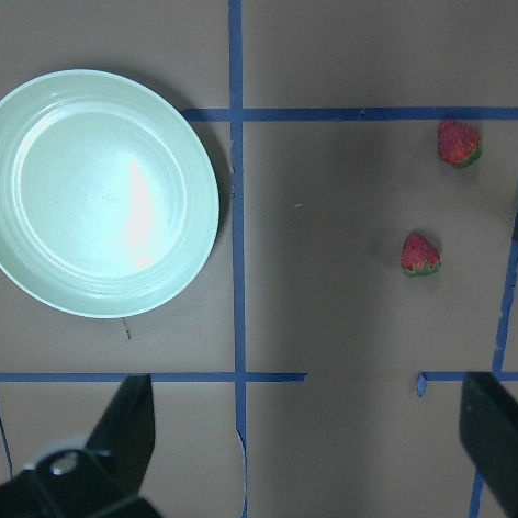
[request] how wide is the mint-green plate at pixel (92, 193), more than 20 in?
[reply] no
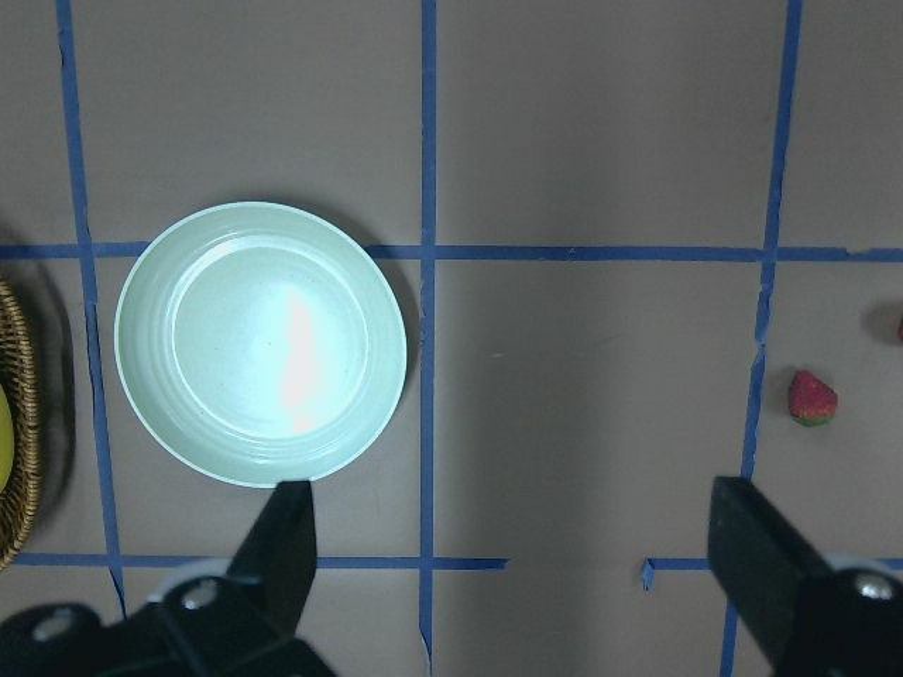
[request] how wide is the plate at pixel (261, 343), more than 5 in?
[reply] yes
